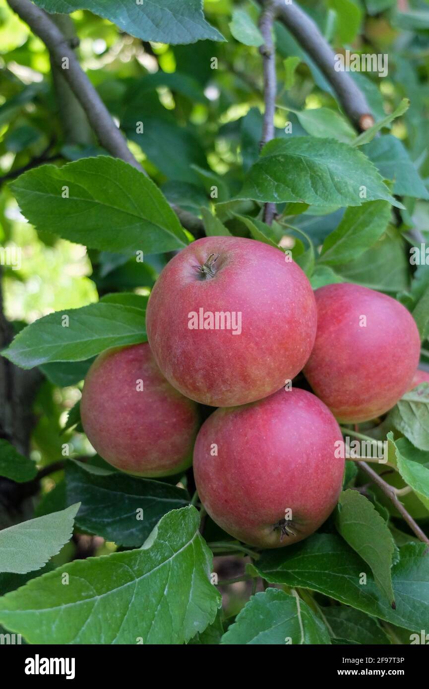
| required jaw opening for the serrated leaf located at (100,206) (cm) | 4 |
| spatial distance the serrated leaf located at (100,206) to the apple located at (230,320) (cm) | 10 |
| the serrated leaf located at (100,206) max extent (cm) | 8 |
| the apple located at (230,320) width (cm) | 7 |
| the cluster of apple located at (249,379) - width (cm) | 15 |
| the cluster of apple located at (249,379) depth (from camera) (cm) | 38 |
